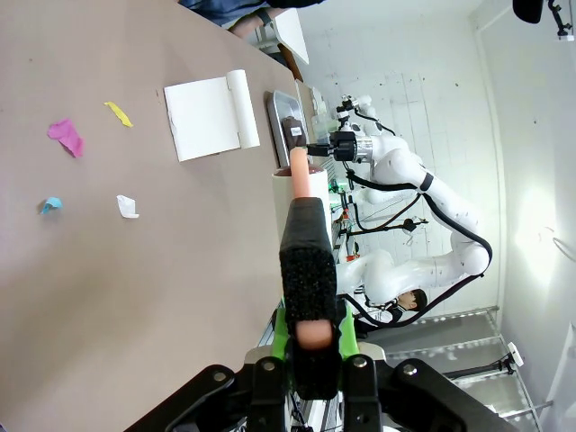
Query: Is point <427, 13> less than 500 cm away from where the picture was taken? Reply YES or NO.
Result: YES
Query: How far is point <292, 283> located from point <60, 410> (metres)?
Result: 0.237 m
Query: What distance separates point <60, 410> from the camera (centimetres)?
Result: 18.3 cm
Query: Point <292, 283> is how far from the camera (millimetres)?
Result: 104 mm
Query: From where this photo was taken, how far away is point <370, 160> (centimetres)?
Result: 89.5 cm
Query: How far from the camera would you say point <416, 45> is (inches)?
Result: 124.2 in
